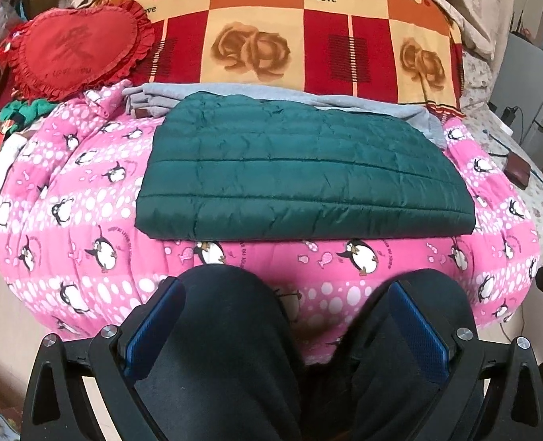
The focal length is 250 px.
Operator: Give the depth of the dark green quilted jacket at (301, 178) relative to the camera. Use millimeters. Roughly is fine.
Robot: 243
